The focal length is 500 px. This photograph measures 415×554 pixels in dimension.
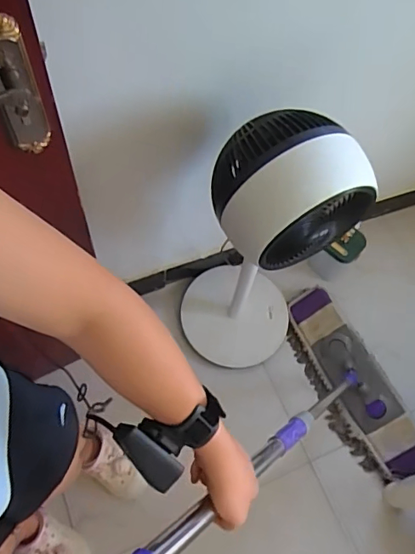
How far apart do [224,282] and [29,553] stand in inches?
31.85

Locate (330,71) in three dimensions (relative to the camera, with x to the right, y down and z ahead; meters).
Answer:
(0.300, -0.502, 1.194)

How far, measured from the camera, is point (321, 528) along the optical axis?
1.295 metres

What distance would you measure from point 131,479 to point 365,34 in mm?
1158

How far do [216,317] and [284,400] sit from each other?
29.1 centimetres

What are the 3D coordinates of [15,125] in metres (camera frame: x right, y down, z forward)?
(-0.227, -0.180, 0.583)

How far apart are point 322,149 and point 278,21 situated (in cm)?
51.4

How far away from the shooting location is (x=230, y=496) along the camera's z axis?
54.0 centimetres

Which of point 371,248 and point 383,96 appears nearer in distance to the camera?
point 383,96

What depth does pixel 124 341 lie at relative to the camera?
1.353 feet

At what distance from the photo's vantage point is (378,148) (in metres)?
1.441

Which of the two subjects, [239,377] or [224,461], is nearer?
[224,461]

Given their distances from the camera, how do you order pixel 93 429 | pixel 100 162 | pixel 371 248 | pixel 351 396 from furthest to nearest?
pixel 371 248 → pixel 351 396 → pixel 93 429 → pixel 100 162

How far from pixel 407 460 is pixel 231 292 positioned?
623mm

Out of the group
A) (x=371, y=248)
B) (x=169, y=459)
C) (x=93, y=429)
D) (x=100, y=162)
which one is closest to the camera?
(x=169, y=459)

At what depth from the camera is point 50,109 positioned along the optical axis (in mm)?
598

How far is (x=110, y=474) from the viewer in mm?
1246

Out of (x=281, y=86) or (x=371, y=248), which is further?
(x=371, y=248)

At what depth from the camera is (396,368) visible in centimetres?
153.3

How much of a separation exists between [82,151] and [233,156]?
0.852 ft

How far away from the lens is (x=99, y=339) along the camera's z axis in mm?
408

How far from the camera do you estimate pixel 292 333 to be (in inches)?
58.78

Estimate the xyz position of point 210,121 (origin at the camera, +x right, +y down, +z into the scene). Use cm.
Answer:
(0.6, -29.9, 94.2)
